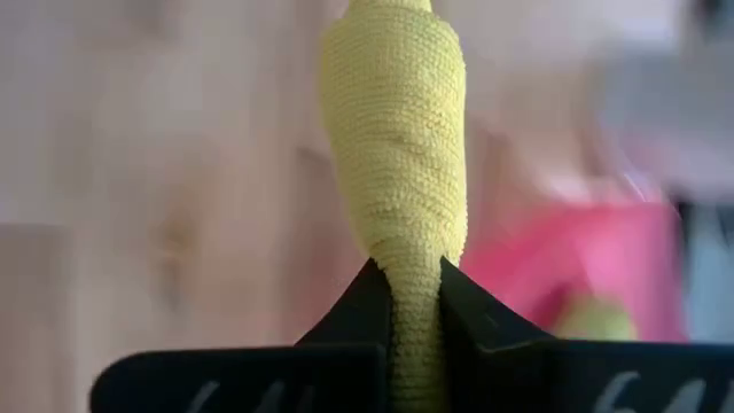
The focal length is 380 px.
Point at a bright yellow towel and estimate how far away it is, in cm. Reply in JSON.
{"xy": [393, 75], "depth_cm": 9.8}
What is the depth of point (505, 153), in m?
0.26
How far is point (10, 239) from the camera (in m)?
0.14
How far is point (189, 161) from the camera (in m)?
0.17
